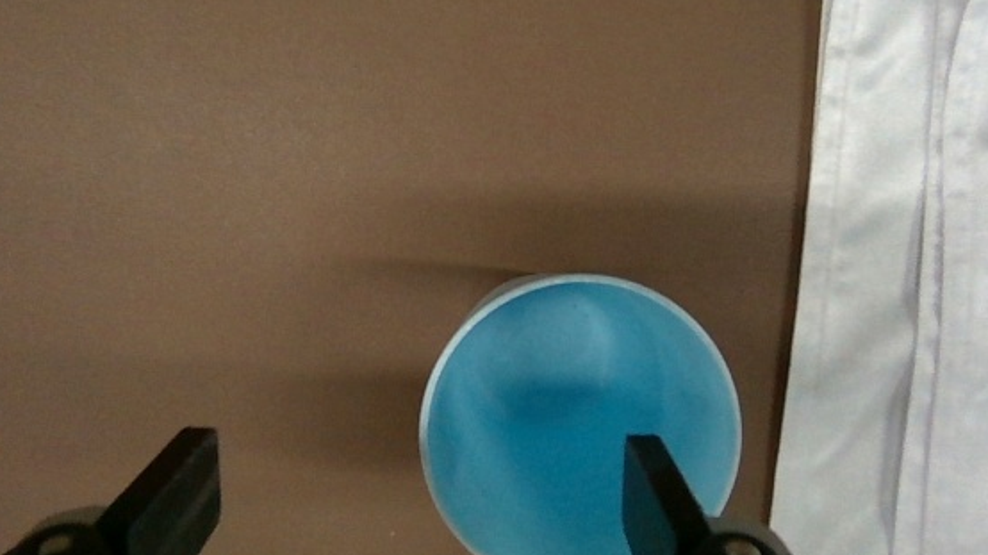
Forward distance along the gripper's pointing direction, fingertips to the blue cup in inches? Ignoring sideways offset, the blue cup is ahead of the fingertips along the approach axis by 3.1 inches.
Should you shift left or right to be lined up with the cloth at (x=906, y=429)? To line up with the cloth, the gripper must shift right.
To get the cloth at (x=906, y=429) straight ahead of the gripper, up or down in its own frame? In gripper coordinates, pointing straight at the cloth at (x=906, y=429) requires the gripper to move down.
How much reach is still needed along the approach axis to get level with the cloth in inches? The approach-axis offset between the TCP and the cloth is 3.1 inches.
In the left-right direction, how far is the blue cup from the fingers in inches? Centering the tool tip on the blue cup calls for a sideways translation of 1.8 inches to the right.
